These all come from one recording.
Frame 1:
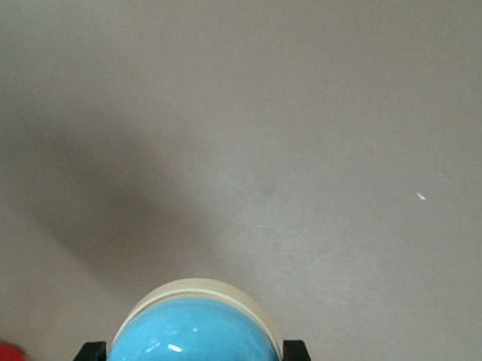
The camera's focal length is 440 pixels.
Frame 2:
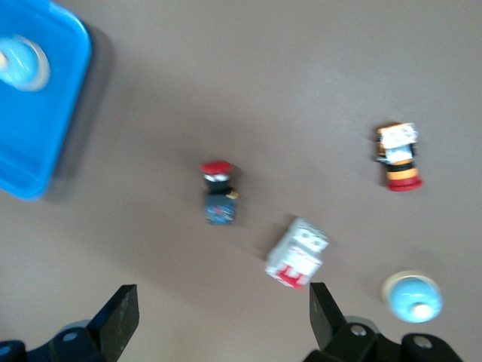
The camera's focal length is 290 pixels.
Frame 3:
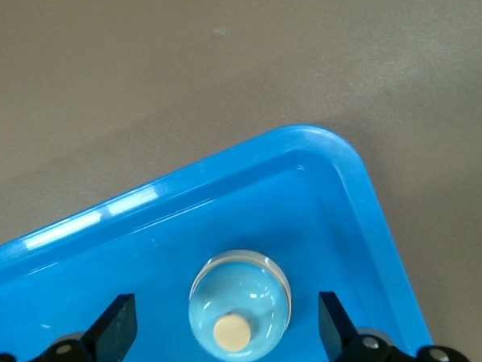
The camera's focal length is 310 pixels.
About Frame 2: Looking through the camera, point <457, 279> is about 381 mm away.
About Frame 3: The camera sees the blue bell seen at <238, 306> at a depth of 164 mm.
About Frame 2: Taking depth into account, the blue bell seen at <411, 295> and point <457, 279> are 76 mm apart.
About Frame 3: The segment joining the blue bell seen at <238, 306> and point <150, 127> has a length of 124 mm.
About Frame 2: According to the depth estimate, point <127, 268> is 452 mm from the camera.
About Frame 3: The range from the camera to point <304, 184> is 191 mm.
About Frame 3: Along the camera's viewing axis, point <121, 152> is 208 mm out.
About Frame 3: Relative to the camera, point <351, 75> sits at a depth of 187 mm.
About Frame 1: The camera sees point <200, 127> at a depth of 286 mm.
